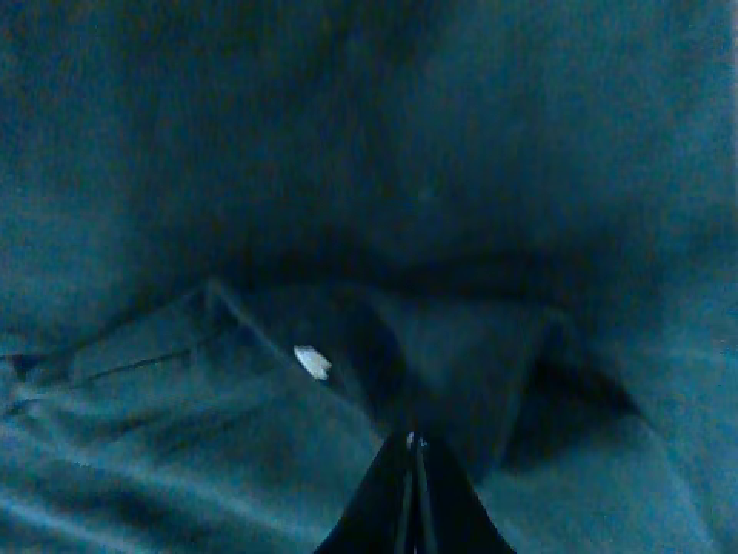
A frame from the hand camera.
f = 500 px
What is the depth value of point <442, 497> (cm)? ~6.6 centimetres
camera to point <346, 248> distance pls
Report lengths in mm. ~108 millimetres
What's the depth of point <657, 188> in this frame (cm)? ~7.8 centimetres
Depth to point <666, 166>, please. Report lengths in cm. ~7.6 centimetres
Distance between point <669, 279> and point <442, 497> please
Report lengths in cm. ~5.3 centimetres
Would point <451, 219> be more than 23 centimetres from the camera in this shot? No
